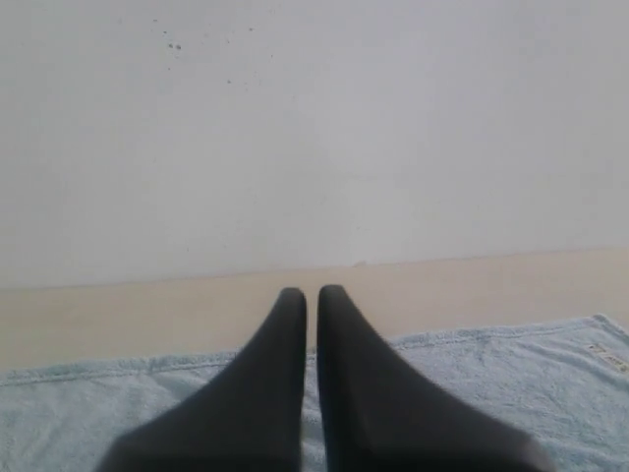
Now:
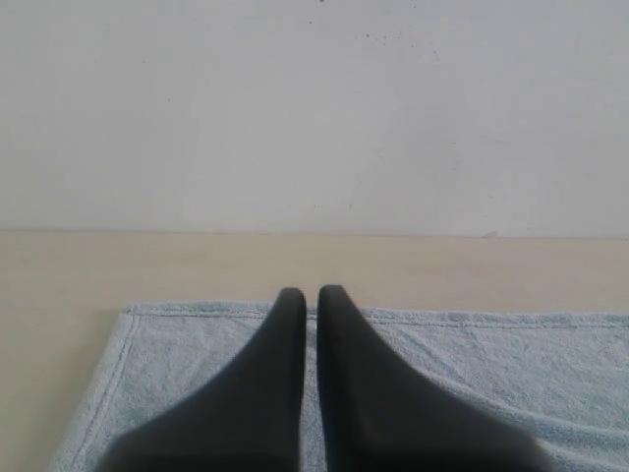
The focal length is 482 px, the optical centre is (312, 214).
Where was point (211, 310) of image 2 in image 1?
[66, 372]
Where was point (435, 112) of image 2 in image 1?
[300, 153]
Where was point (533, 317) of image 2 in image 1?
[395, 340]
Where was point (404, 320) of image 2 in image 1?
hidden
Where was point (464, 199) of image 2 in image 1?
[333, 233]
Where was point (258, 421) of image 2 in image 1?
on the gripper
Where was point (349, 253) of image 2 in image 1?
[224, 294]
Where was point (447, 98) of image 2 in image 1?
[309, 140]
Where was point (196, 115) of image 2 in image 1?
[47, 161]
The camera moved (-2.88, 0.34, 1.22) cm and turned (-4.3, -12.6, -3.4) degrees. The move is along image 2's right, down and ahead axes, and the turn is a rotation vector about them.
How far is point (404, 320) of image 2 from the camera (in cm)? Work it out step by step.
Match in image 1: hidden, so can't triangulate
Depth by eye: about 52.9 cm
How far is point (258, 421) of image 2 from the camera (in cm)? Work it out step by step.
Match in image 1: it moves with the camera, so can't triangulate
Depth by eye: about 6.0 cm
